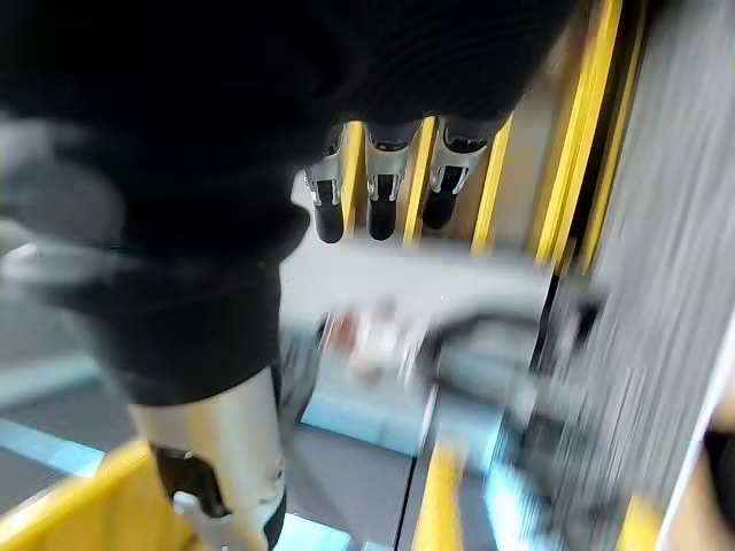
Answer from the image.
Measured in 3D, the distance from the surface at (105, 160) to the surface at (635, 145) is 72.7 inches.
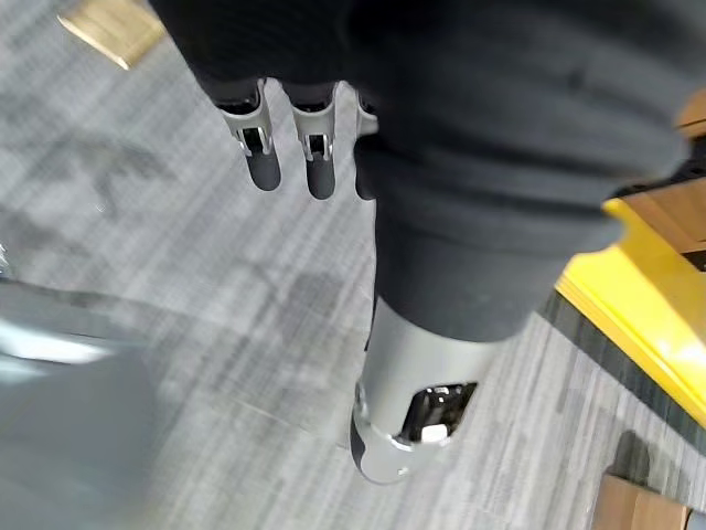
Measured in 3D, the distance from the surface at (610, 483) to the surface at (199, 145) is 53.9 inches.
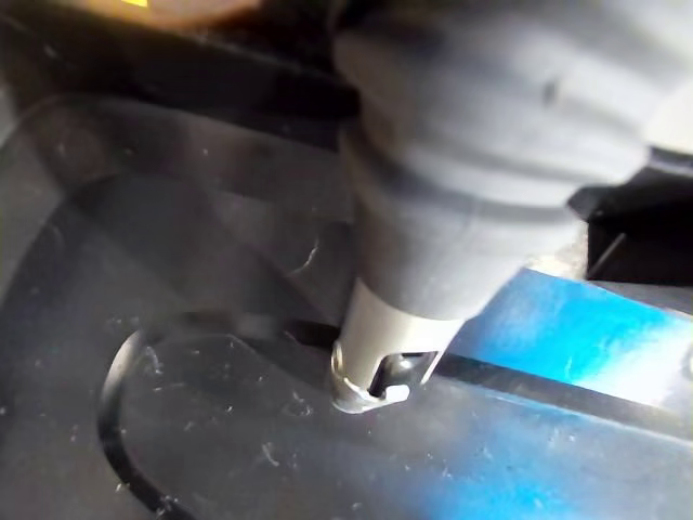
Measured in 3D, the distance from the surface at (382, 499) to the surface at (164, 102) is 6.7 inches.
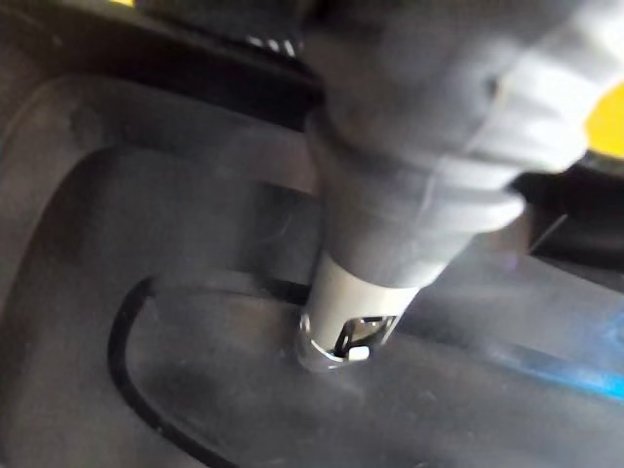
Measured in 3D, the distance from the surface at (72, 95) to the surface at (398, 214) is 9.4 inches.
